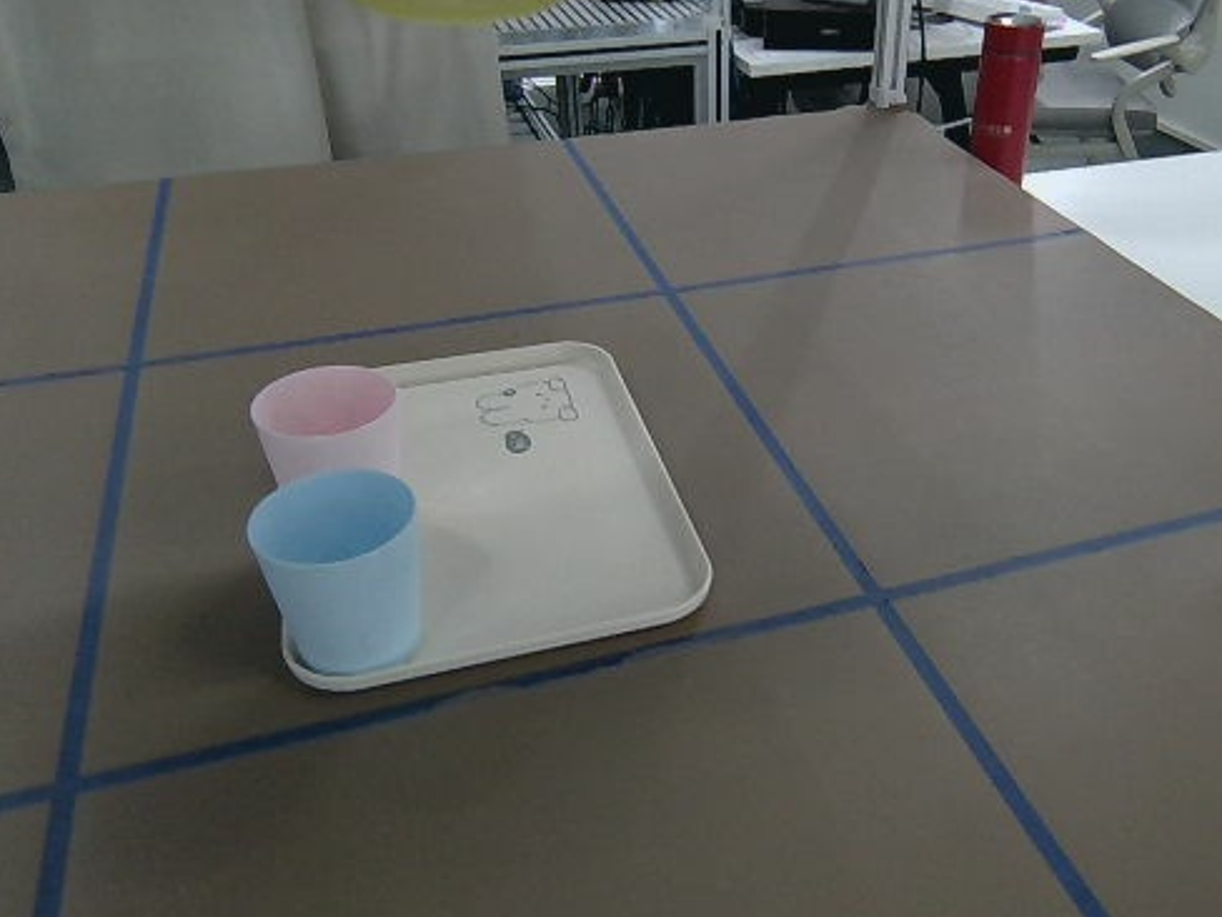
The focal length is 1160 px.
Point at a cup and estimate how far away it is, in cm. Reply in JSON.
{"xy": [319, 524], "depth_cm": 57.0}
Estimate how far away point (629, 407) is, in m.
0.777
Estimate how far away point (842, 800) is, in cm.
51.4
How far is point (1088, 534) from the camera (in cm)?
68.1
